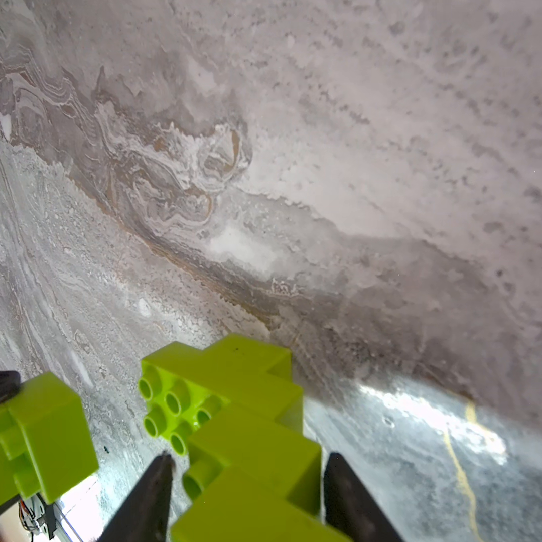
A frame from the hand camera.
Should the end effector go left or right so it's aligned with the lime-green brick @ (23,449)?
left

by how far is the lego @ (240,441) above or below the gripper axis in the wrist cam image
Use metres. Roughly is fine.
0.01 meters up

